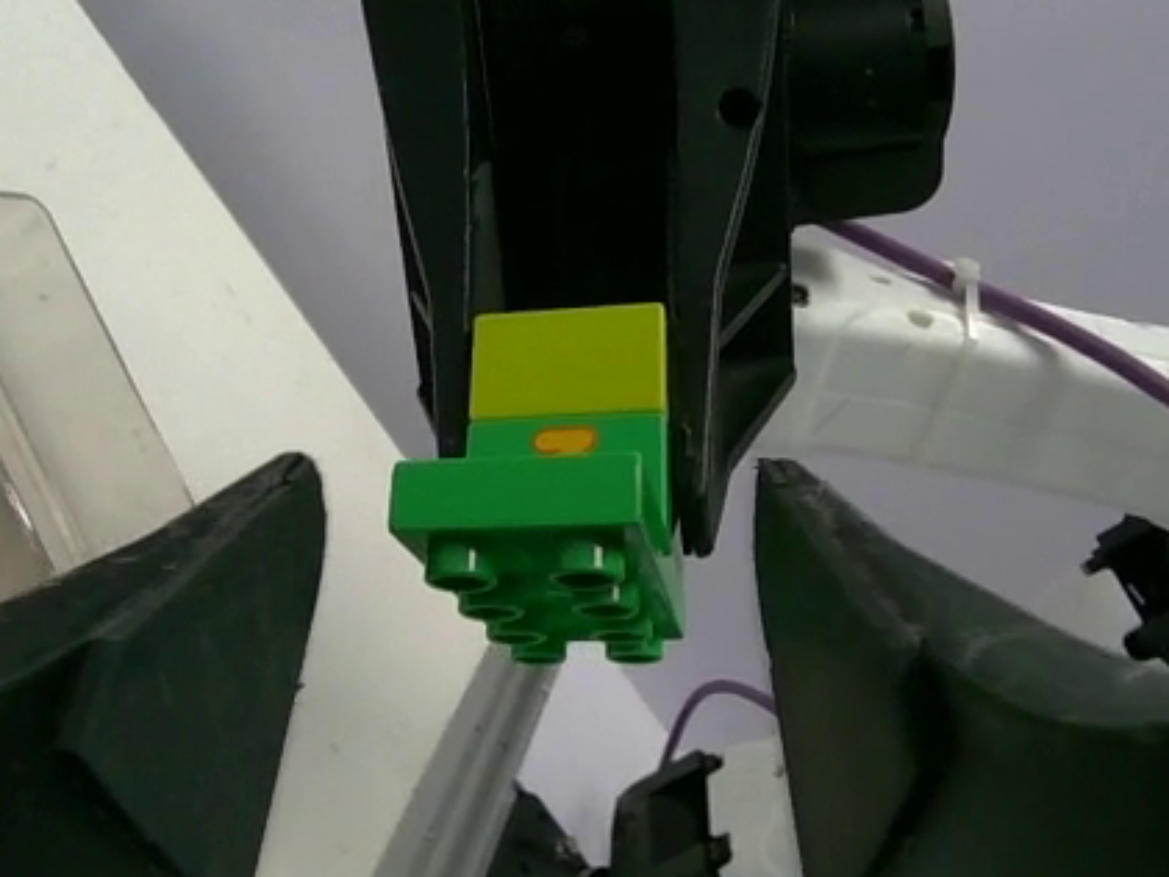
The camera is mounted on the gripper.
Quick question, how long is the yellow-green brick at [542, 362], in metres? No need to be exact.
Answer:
Best guess, 0.03 metres.
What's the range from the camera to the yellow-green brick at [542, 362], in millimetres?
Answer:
It's roughly 176 millimetres from the lens.
